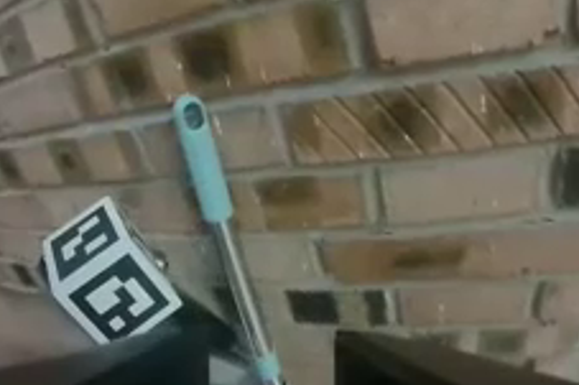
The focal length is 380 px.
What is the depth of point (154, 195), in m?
0.340
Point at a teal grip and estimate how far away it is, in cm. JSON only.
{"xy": [197, 138], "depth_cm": 26.9}
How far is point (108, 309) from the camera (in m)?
0.237
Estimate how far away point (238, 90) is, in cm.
26.7
